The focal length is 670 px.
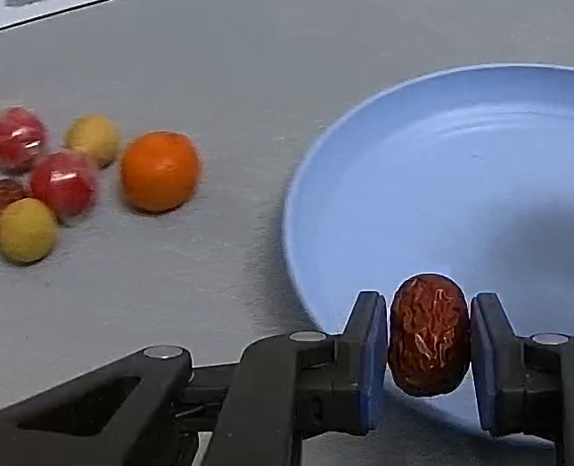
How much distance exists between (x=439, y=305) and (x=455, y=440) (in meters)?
0.085

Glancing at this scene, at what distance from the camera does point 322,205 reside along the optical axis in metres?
0.261

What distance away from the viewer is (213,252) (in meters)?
0.273

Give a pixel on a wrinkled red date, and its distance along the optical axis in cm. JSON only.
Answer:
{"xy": [430, 337], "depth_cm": 13.0}

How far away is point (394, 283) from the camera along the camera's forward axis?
24.3cm

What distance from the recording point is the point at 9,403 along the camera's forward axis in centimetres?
22.8

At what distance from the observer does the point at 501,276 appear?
0.240m

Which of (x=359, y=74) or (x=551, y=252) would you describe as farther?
(x=359, y=74)

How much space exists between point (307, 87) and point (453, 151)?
0.096 metres

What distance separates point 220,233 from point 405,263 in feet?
0.260

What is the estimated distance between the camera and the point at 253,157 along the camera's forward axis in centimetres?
31.3

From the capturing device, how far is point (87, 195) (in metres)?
0.289

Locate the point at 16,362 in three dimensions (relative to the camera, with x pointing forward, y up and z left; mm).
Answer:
(242, -51, 106)

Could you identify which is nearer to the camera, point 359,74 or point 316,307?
point 316,307

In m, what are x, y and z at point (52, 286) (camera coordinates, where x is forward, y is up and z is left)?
(0.269, -0.024, 0.099)

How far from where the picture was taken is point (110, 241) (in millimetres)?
285

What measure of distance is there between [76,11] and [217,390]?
41.2 cm

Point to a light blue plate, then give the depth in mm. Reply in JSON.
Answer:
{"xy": [541, 194], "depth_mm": 266}
